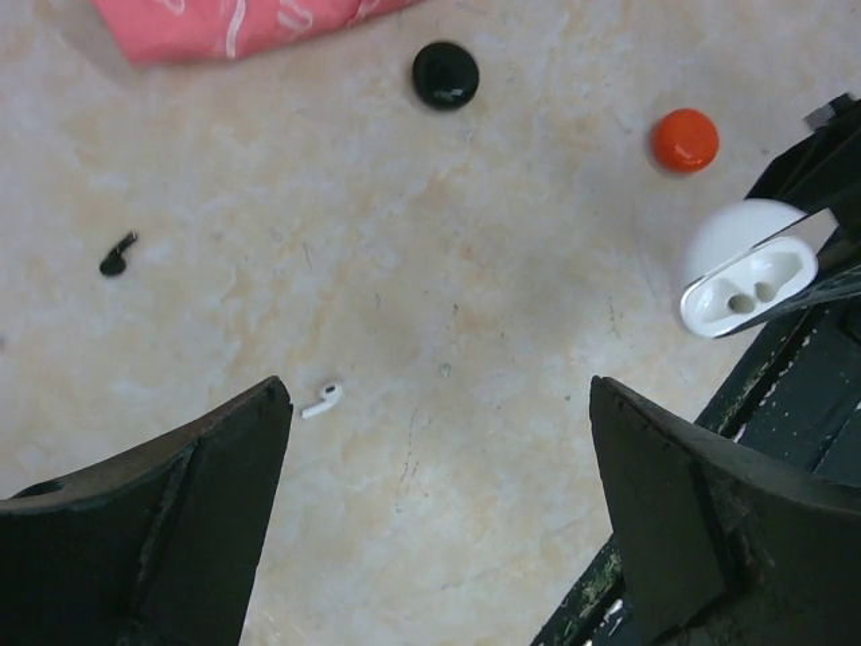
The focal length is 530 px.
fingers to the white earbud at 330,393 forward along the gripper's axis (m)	0.105
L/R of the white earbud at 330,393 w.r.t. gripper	left
